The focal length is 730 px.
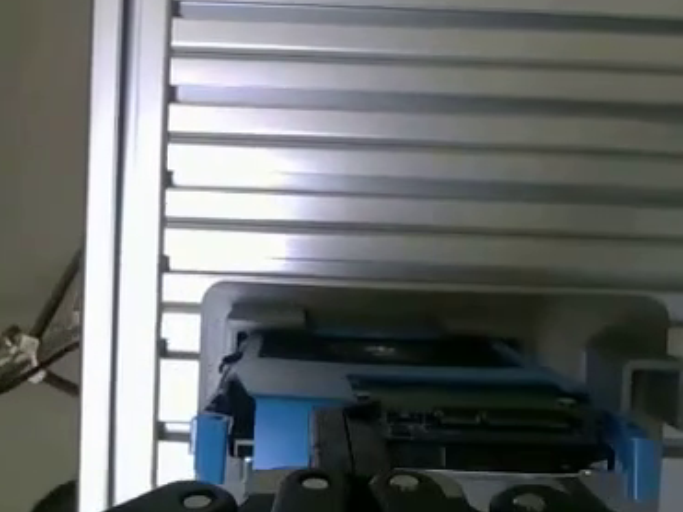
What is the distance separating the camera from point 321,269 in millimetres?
342

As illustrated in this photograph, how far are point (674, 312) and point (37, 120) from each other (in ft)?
3.282

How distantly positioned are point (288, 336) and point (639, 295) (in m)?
0.172

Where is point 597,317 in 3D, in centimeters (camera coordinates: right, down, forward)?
(12.0, 2.9, 35.6)

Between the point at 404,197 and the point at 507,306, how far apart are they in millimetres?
71

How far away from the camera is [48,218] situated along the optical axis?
110.3cm

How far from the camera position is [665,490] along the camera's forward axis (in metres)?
0.360

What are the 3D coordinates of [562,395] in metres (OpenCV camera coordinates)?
(0.066, 0.042, 0.227)

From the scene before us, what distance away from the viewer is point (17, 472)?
111.5 centimetres

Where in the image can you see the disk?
[415, 387]

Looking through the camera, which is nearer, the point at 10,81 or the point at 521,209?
the point at 521,209

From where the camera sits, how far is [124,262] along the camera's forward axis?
1.106 feet

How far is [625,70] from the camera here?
1.141 ft

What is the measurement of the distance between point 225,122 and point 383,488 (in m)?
0.251

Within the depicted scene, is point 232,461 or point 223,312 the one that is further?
point 223,312

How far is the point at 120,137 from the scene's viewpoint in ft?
1.105

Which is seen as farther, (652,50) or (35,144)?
(35,144)

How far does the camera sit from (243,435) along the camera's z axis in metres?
0.198
